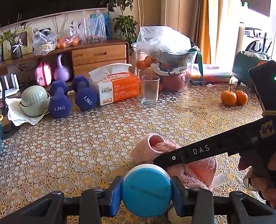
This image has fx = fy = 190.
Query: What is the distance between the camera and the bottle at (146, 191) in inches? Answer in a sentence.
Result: The estimated depth of the bottle at (146, 191) from the camera is 4.6 inches.
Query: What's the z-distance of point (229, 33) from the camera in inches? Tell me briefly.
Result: Point (229, 33) lies at roughly 63.0 inches from the camera.
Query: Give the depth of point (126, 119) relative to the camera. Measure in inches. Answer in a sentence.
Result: In this image, the depth of point (126, 119) is roughly 18.9 inches.
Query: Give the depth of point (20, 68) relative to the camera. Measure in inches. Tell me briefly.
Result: The camera depth at point (20, 68) is 65.5 inches.
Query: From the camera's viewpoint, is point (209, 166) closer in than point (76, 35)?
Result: Yes
